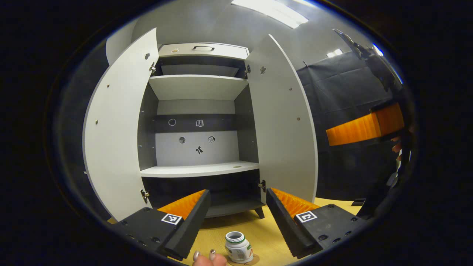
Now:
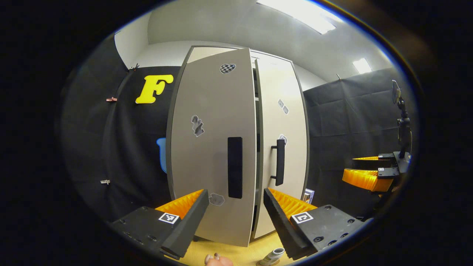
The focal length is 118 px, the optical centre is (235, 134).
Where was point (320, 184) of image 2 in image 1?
hidden
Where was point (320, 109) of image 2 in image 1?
hidden
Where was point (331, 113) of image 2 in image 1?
hidden
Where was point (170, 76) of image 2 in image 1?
hidden
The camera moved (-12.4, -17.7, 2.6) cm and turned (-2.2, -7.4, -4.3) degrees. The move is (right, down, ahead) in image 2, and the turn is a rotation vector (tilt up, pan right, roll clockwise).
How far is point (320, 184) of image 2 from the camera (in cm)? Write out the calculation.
Same point in image 1: hidden, so can't triangulate
Depth by eye ≈ 97.4 cm
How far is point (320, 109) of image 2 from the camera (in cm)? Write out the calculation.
Same point in image 1: hidden, so can't triangulate
Depth by eye ≈ 112.0 cm
